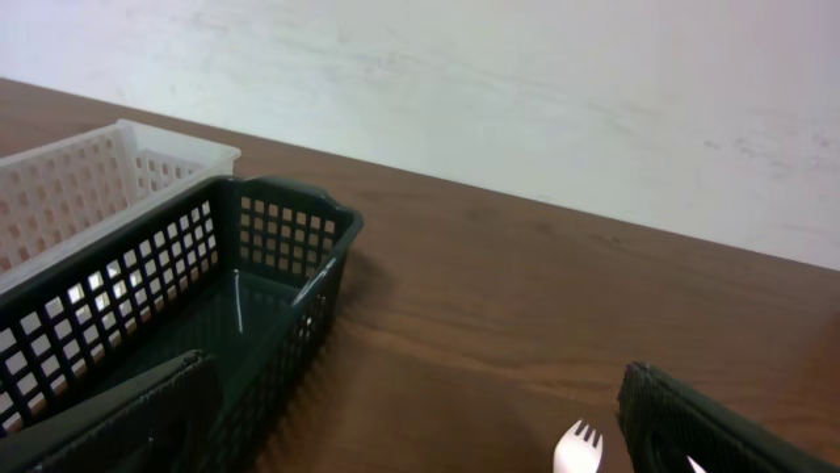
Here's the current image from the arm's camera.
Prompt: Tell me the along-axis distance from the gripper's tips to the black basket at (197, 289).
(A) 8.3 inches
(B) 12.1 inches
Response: A

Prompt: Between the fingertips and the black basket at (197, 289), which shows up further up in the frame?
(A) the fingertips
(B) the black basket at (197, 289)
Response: B

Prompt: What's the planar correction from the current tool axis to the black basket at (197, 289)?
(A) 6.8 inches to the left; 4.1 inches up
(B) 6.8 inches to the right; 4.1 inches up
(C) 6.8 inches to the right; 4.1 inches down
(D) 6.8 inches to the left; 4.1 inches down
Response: D

